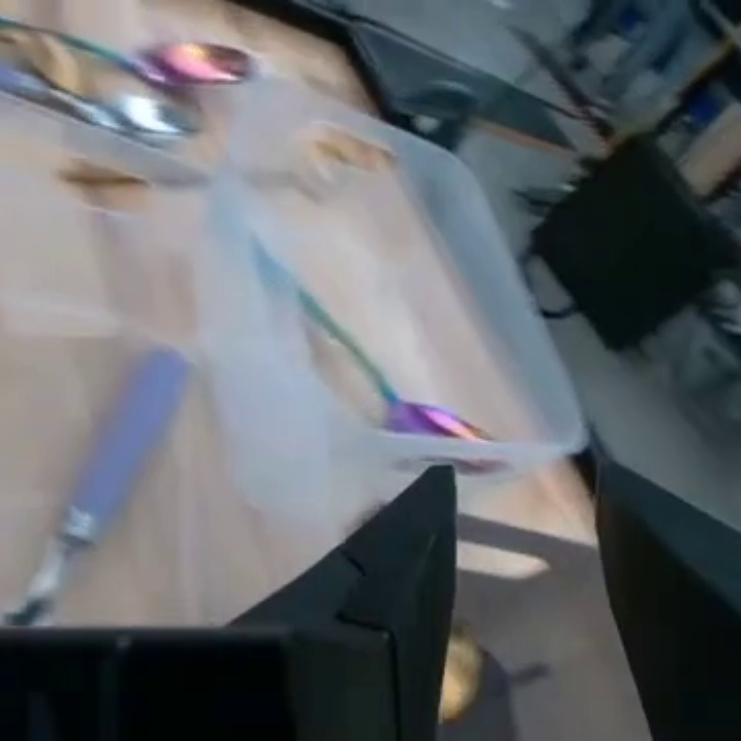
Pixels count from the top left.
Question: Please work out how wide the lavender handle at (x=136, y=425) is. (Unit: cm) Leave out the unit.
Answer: 2.0

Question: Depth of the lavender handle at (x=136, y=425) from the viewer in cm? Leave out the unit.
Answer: 25.0

